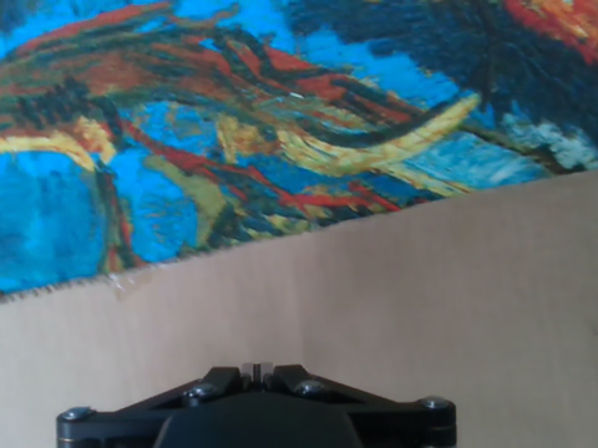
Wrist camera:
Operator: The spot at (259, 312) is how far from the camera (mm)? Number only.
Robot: 300
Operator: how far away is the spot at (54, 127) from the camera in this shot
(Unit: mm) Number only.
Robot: 298
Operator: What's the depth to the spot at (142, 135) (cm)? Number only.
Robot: 29.9
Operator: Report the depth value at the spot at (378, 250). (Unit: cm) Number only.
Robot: 29.9
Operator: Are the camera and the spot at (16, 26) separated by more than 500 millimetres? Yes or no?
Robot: No
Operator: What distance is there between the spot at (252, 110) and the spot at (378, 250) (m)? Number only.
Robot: 0.100
